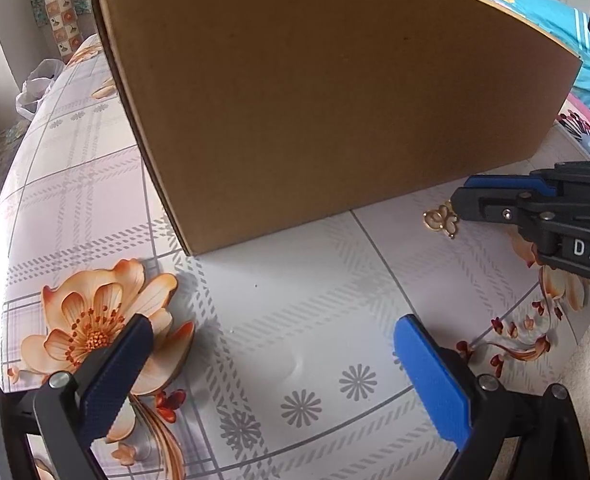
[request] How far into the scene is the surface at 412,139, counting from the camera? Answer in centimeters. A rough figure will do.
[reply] 12 cm
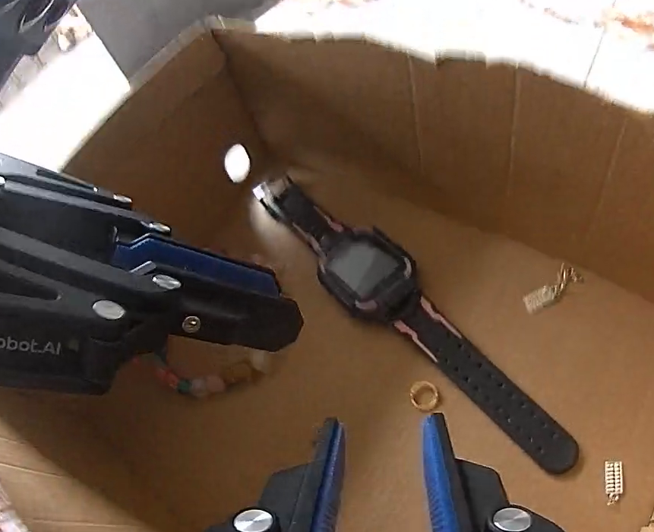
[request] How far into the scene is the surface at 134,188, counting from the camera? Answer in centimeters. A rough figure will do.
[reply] 26 cm
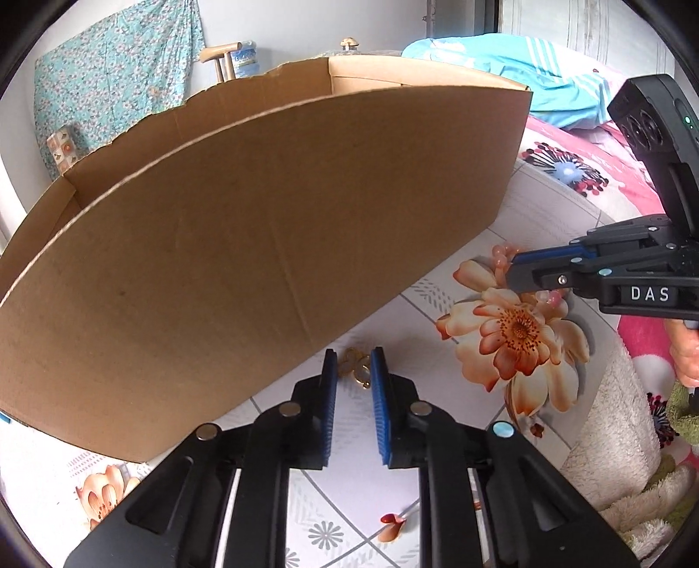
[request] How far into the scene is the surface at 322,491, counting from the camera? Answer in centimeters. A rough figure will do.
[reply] 9 cm
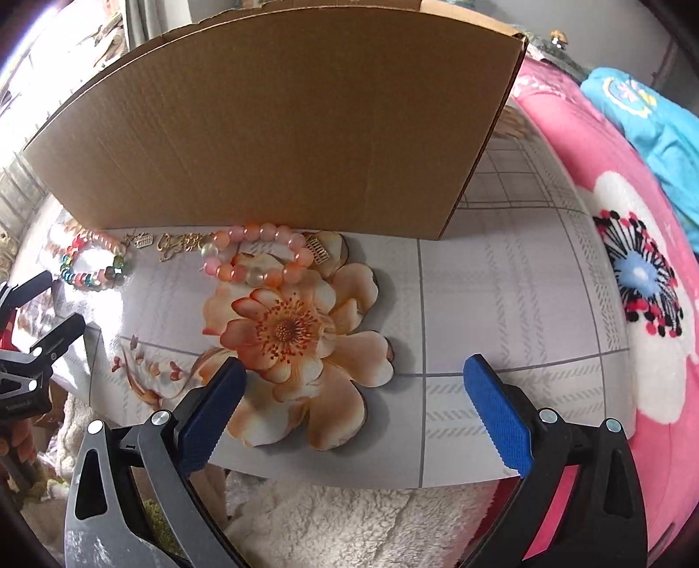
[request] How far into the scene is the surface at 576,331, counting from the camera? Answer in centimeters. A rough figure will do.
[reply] 11 cm
